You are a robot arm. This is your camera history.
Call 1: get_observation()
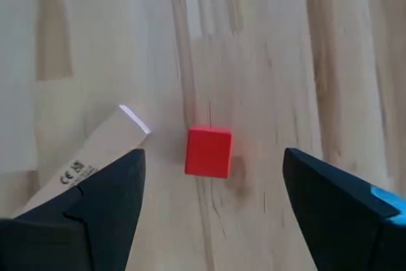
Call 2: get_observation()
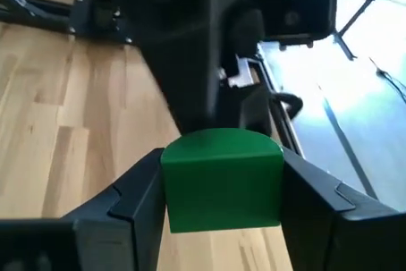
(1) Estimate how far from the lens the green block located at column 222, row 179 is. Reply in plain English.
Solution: The distance from the camera to the green block located at column 222, row 179 is 3.5 inches.
